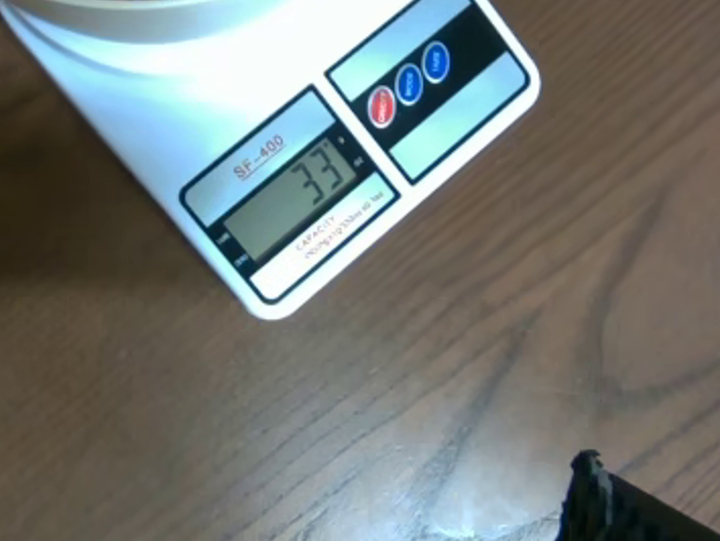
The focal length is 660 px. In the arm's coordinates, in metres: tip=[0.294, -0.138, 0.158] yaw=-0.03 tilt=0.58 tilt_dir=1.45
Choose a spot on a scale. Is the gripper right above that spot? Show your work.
Scale: pixel (291, 127)
Where the gripper would land: (238, 410)
Error right in the picture ≈ 0.018 m
Error up in the picture ≈ 0.108 m
Picture right, in the arm's axes = (cos(yaw), sin(yaw)) = (cos(-0.03), sin(-0.03)) = (1.000, -0.030)
Picture up, in the arm's axes = (-sin(yaw), cos(yaw)) = (0.030, 1.000)
Move = error right * picture right + error up * picture up = 0.018 * (1.000, -0.030) + 0.108 * (0.030, 1.000) = (0.021, 0.107) m
New position = tip + move = (0.294, -0.138) + (0.021, 0.107) = (0.315, -0.031) m
Distance to move = sqrt(0.021^2 + 0.107^2) = 0.109 m
Lined up (within 0.02 m)? 0.109 >= 0.02, so no
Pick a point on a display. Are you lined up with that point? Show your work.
Display: pixel (318, 177)
Where the gripper would land: (238, 410)
Error right in the picture ≈ 0.028 m
Error up in the picture ≈ 0.089 m
Picture right, in the arm's axes = (cos(yaw), sin(yaw)) = (cos(-0.03), sin(-0.03)) = (1.000, -0.030)
Picture up, in the arm's axes = (-sin(yaw), cos(yaw)) = (0.030, 1.000)
Move = error right * picture right + error up * picture up = 0.028 * (1.000, -0.030) + 0.089 * (0.030, 1.000) = (0.031, 0.088) m
New position = tip + move = (0.294, -0.138) + (0.031, 0.088) = (0.325, -0.050) m
Distance to move = sqrt(0.031^2 + 0.088^2) = 0.093 m
Lined up (within 0.02 m)? 0.093 >= 0.02, so no
